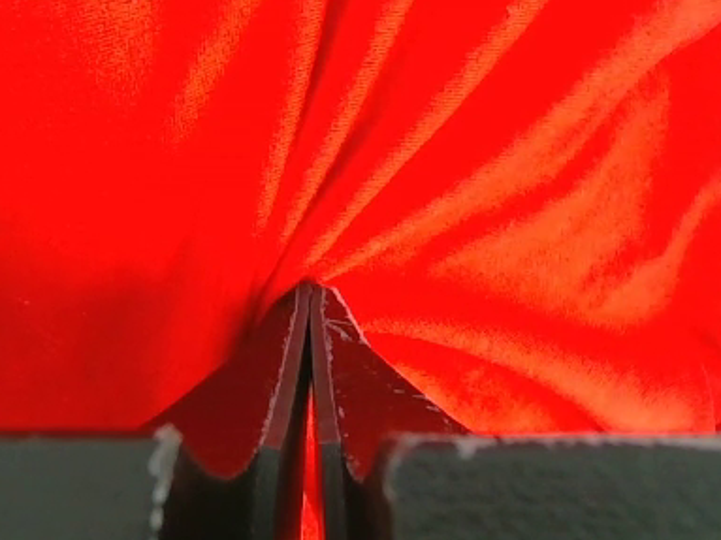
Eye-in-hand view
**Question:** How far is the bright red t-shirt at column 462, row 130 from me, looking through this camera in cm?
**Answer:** around 15.3cm

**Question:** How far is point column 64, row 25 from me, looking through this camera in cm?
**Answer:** around 9.7cm

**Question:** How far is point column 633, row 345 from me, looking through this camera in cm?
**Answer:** around 21.2cm

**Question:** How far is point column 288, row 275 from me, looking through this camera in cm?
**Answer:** around 13.6cm

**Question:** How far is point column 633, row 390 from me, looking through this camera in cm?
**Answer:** around 21.2cm

